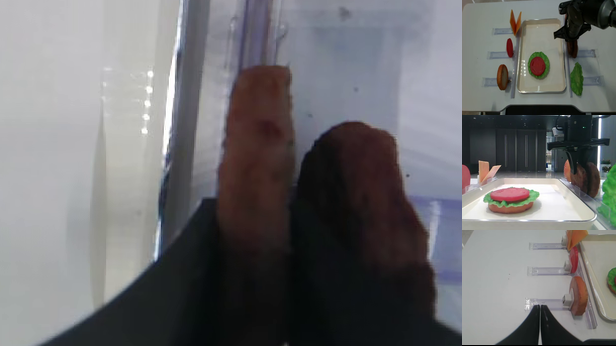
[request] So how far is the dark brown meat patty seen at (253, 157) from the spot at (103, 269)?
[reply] about 11.0 cm
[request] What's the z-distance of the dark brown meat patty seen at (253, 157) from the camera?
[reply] about 10.4 cm
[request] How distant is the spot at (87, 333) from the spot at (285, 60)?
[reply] about 13.6 cm
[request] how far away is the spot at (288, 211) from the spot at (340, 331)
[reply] about 4.1 cm
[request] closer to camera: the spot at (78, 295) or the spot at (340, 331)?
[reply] the spot at (340, 331)
